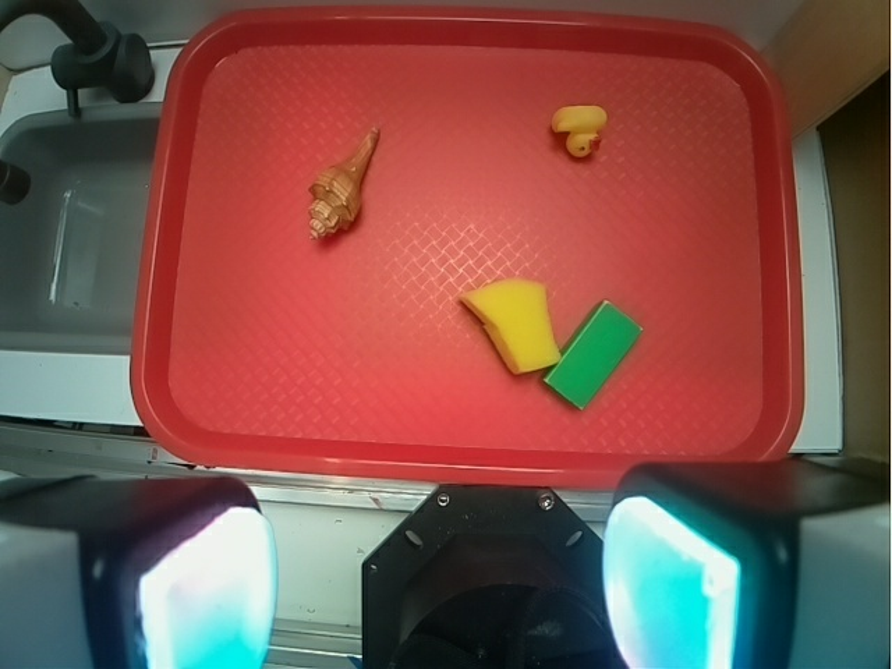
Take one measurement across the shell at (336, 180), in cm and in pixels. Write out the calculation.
Actual span: about 2.6 cm
Edges: (318, 176), (360, 187)
Span in pixels = sqrt((360 - 318)^2 + (187 - 176)^2) = 43 px
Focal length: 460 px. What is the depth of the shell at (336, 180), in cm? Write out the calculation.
Distance = focal length * actual span / span in pixels = 460 * 2.6 / 43 = 27.8 cm
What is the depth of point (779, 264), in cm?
27.9
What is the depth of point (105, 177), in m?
0.318
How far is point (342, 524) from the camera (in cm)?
28.7
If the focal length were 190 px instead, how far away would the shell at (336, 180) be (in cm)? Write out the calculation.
Distance = focal length * actual span / span in pixels = 190 * 2.6 / 43 = 11.5 cm
